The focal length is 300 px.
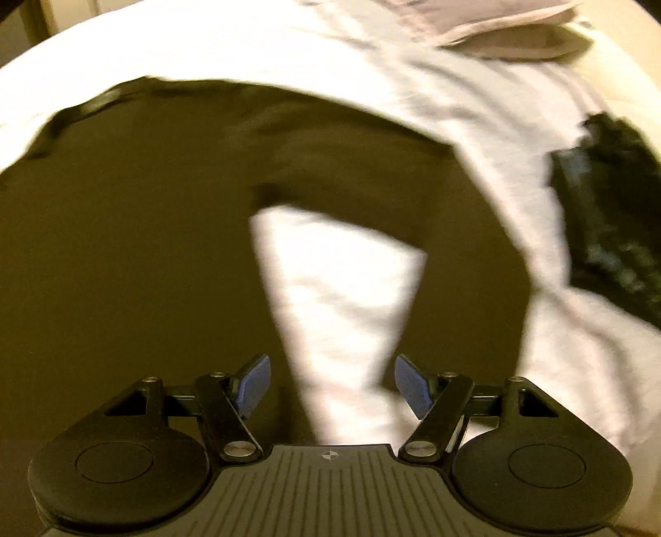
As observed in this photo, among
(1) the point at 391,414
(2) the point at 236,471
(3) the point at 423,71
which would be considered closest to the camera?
(2) the point at 236,471

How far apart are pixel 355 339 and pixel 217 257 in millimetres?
116

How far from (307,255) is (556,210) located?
0.332m

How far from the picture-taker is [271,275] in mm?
219

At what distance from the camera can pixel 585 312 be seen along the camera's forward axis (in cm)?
24.0

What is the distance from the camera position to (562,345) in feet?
0.727

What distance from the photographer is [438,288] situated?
0.231 metres

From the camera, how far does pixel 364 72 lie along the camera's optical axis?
37.5 cm

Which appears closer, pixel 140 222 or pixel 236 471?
pixel 236 471

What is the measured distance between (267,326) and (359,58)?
0.441 meters

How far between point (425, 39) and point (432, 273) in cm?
55.7

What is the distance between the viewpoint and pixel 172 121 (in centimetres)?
27.8

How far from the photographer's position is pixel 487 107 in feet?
1.276

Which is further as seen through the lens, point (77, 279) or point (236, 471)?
point (77, 279)

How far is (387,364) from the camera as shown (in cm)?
20.1

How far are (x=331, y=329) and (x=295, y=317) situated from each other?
2.6cm

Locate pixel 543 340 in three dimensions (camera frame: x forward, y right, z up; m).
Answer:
(0.222, 0.195, -0.052)

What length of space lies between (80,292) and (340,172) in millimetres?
250

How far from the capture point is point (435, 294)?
0.752ft

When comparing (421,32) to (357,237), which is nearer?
(357,237)

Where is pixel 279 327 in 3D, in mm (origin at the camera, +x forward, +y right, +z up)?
(204, -32, -30)

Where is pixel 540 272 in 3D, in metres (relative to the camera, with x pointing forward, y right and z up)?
(0.257, 0.217, 0.010)

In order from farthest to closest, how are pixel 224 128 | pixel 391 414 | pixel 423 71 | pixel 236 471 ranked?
pixel 423 71
pixel 224 128
pixel 391 414
pixel 236 471
